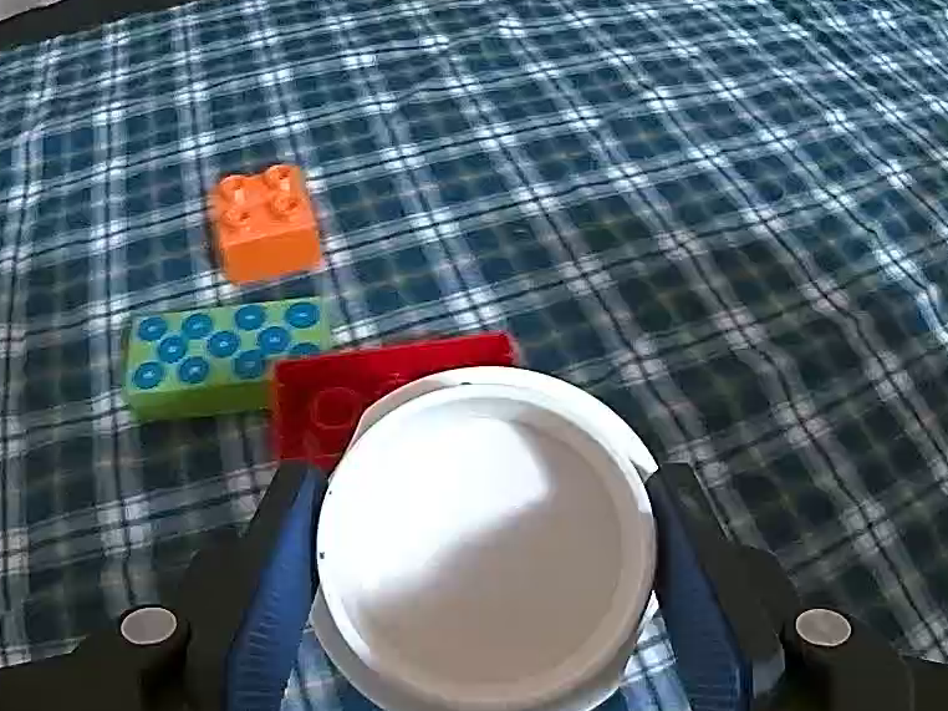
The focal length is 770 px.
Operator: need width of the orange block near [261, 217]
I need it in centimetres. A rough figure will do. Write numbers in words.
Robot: Three centimetres.
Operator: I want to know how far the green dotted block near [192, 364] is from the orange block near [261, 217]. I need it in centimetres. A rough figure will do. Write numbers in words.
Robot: Six centimetres.
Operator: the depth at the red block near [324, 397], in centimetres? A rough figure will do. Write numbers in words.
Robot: Nineteen centimetres.
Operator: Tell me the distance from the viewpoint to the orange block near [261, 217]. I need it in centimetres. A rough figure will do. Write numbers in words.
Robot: Twenty-four centimetres.
